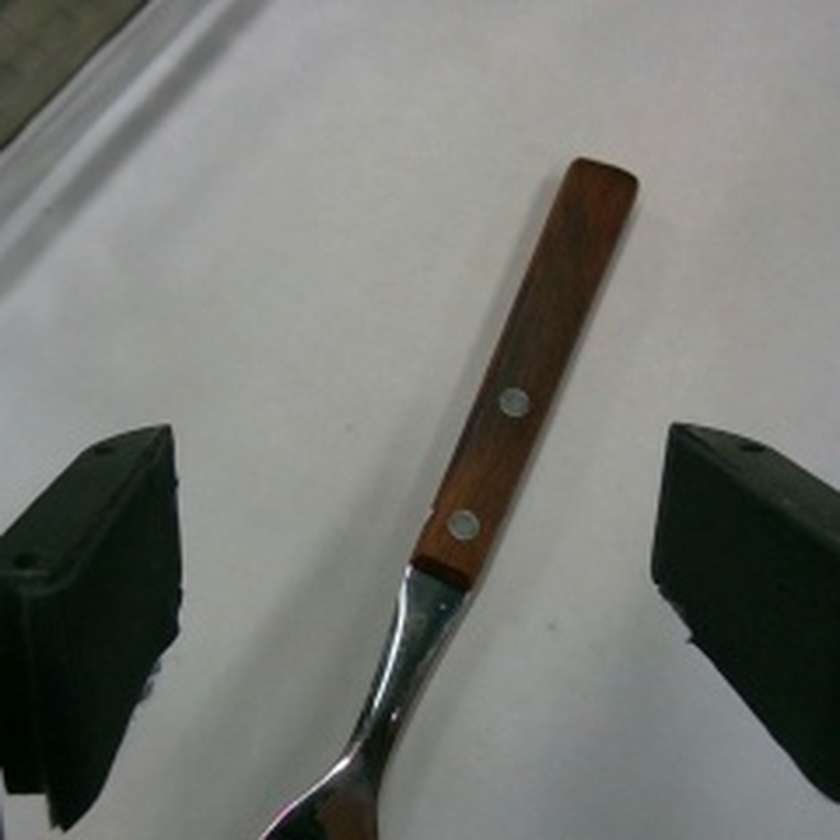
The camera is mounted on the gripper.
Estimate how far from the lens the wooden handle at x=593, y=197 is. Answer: Approximately 16.6 cm
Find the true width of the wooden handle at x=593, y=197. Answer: Approximately 1.4 cm
